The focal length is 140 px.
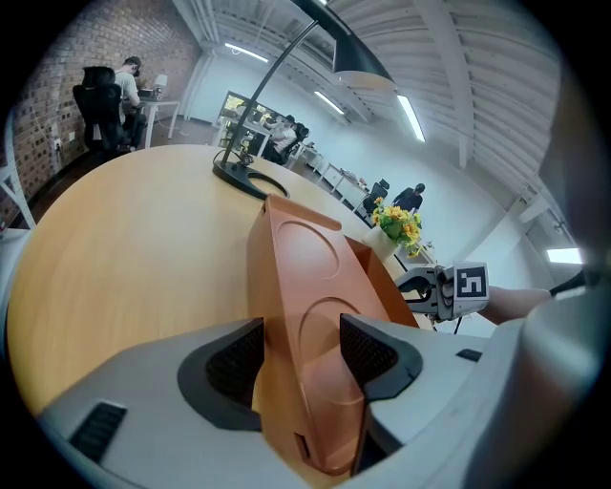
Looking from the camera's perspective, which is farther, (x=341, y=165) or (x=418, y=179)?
(x=341, y=165)

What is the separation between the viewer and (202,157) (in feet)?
1.04

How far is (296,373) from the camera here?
0.07 metres

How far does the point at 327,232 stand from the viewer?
19.8 cm

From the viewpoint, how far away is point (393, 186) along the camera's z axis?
3354 millimetres

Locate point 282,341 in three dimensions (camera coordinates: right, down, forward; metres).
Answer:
(-0.017, 0.071, 0.088)

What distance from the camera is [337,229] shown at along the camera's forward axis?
0.22 meters

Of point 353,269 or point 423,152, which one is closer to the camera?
point 353,269

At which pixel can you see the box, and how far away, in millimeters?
(306, 287), 120 millimeters

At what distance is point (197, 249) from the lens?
147 millimetres

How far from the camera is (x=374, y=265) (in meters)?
0.29

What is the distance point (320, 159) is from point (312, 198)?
216.10 inches

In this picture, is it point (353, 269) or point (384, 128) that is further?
point (384, 128)

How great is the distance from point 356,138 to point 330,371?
18.350 feet

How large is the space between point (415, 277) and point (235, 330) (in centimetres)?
32.1

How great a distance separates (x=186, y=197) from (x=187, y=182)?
0.05m

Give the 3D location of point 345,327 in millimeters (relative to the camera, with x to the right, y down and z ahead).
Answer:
(29, 65, 97)

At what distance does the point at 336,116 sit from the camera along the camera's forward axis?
4151 millimetres
